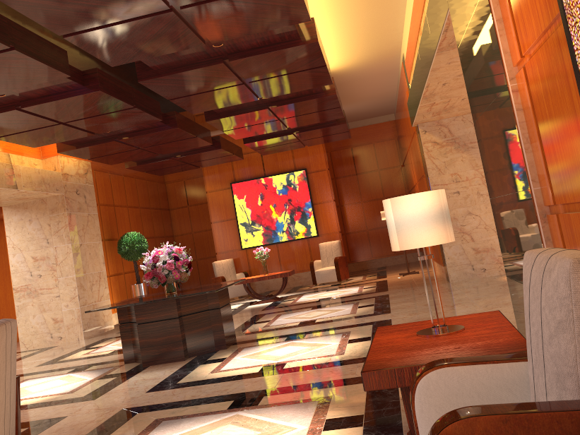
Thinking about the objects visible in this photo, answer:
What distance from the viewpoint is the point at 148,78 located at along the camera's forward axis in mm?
7210

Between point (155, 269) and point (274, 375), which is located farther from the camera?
point (155, 269)

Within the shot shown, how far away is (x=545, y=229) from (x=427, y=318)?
396 cm

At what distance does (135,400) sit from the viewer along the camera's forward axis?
18.3ft

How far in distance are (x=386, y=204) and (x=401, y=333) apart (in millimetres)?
733

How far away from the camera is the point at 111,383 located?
6.60 meters

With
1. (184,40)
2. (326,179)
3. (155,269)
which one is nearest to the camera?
(184,40)

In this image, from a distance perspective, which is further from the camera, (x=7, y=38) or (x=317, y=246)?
(x=317, y=246)

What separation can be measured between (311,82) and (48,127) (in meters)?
3.75

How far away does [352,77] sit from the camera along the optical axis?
1259cm

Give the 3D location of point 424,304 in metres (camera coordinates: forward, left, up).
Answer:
(8.61, -1.81, -1.16)

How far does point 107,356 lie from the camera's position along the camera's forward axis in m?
8.74

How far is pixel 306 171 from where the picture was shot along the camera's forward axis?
51.6 ft

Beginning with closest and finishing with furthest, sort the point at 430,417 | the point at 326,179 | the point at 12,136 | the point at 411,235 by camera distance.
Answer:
the point at 430,417
the point at 411,235
the point at 12,136
the point at 326,179

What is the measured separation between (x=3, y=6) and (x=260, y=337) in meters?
4.93

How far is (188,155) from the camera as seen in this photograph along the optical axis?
13.1m

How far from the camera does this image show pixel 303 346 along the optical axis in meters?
6.89

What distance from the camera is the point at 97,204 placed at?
45.4 ft

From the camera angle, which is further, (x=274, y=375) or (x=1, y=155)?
(x=1, y=155)

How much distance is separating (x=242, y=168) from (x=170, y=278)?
8484 mm

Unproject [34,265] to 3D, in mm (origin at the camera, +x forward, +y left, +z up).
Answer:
(11746, 4833, -915)

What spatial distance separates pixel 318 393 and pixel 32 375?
5.01 m

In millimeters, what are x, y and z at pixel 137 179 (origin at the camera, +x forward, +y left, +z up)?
(16372, 4032, 996)
